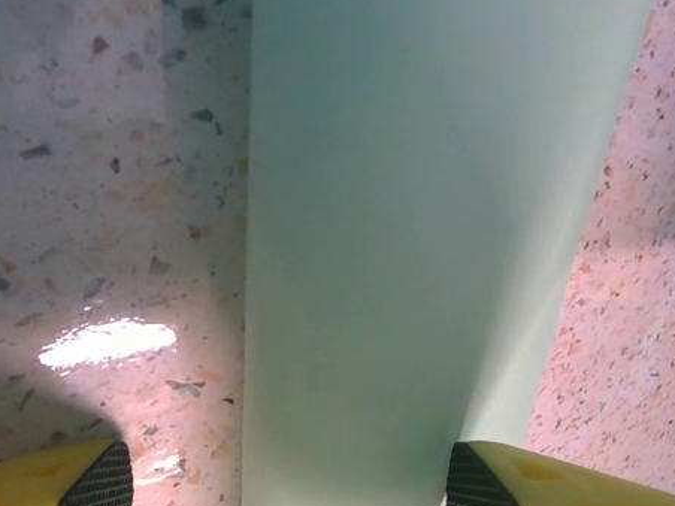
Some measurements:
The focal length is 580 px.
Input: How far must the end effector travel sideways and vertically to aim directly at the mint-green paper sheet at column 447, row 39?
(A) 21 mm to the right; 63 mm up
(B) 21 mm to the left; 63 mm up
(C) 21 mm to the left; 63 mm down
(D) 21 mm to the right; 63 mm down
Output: (A)
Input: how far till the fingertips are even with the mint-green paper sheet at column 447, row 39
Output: 14 mm.
